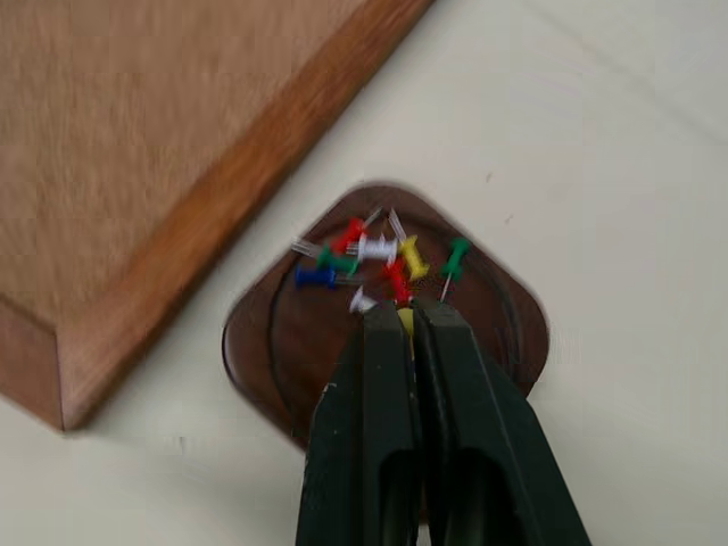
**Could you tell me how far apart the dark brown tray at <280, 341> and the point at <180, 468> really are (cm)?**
4.3 cm

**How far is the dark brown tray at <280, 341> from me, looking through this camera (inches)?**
5.1 in

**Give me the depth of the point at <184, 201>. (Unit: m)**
0.136 m

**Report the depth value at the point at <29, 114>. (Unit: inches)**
5.3 in

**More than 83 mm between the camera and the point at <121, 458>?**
yes

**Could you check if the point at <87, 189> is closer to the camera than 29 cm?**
yes

